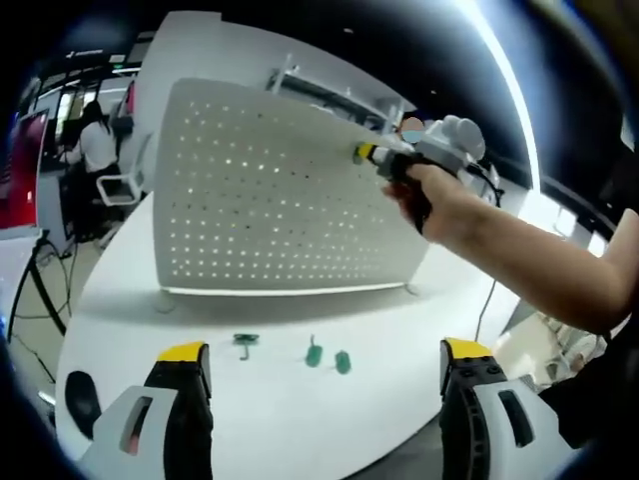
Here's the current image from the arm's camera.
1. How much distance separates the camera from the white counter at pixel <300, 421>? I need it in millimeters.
roughly 215 mm
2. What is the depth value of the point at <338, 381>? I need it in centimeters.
roughly 29.7 cm
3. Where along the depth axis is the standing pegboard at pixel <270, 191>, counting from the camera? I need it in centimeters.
roughly 32.5 cm
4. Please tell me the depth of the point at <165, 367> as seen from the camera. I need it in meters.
roughly 0.063 m
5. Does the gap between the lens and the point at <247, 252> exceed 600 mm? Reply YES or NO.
NO
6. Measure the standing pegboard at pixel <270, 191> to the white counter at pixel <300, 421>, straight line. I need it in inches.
roughly 13.7 in
